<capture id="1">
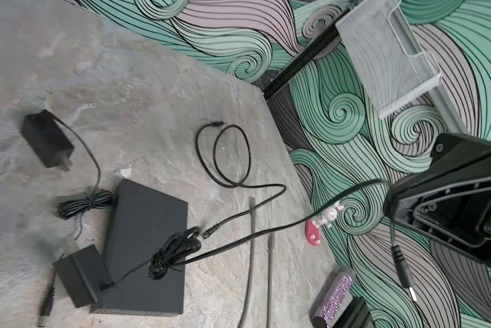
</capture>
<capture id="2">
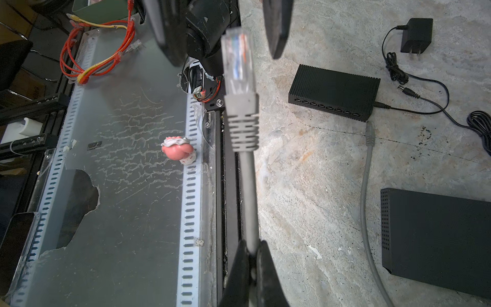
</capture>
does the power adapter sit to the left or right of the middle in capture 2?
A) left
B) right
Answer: B)
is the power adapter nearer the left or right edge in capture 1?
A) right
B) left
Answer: B)
